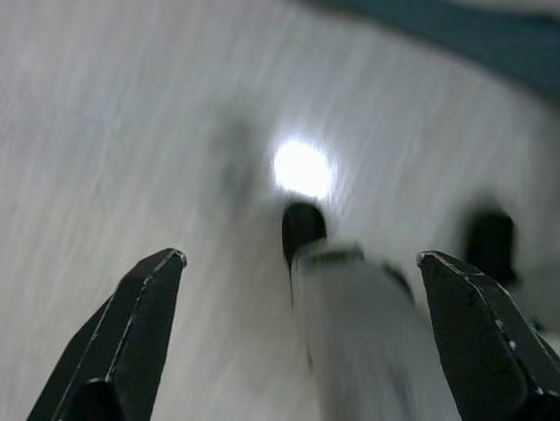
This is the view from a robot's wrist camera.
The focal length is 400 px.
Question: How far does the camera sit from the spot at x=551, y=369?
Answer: about 6.9 centimeters

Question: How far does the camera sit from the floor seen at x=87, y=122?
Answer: about 59.8 centimeters

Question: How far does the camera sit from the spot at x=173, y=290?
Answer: about 10.4 centimeters

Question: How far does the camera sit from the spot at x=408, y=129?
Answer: about 59.4 centimeters

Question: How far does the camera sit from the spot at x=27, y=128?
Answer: about 59.9 centimeters

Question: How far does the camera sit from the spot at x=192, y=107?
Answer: about 60.0 centimeters

